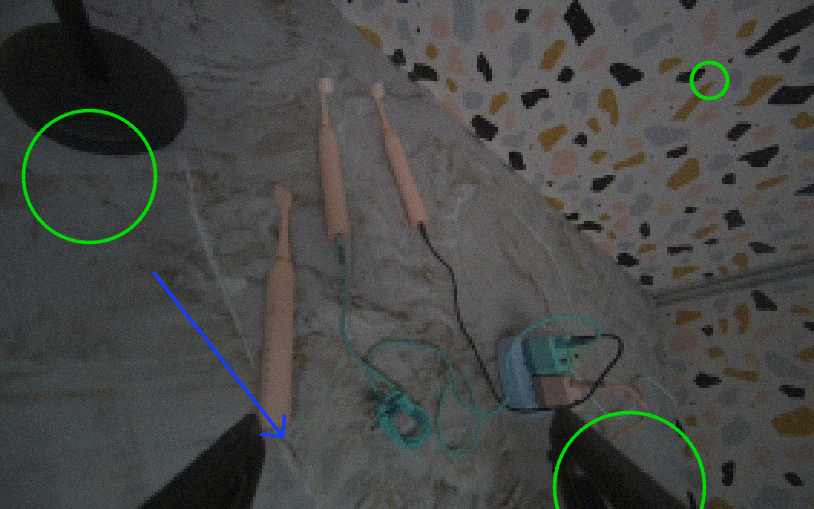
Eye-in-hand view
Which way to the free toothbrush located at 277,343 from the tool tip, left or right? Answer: That's left.
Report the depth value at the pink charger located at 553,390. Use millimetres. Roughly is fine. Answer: About 344 mm.
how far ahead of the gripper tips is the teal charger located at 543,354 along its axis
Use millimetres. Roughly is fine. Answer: Close to 204 mm.
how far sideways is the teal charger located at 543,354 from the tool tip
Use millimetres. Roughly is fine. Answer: 173 mm to the right, approximately.
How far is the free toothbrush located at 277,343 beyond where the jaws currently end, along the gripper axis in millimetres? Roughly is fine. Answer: Close to 127 mm.
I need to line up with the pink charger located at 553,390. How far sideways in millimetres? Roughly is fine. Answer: 182 mm to the right, more or less.
